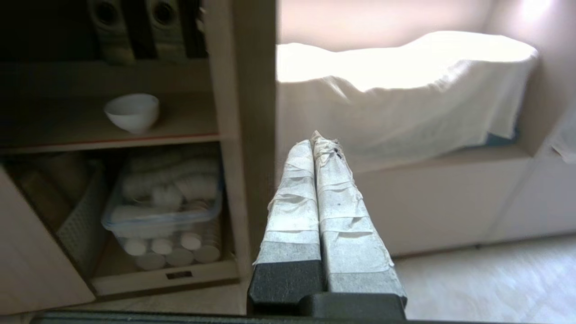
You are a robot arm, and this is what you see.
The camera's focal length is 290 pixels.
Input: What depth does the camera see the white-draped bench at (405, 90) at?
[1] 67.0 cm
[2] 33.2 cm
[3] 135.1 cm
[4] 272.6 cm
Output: 1
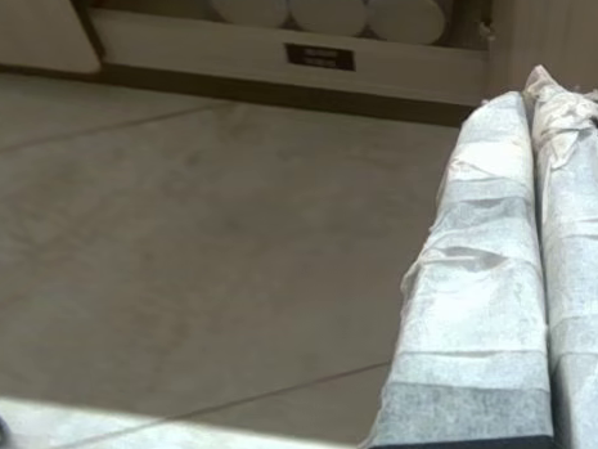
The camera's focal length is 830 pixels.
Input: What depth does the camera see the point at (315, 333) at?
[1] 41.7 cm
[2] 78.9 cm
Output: 2
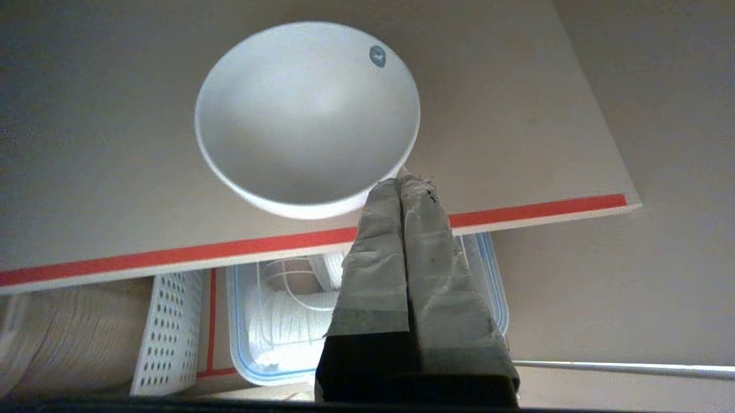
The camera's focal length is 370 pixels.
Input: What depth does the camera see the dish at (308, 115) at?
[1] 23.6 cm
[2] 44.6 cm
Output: 1
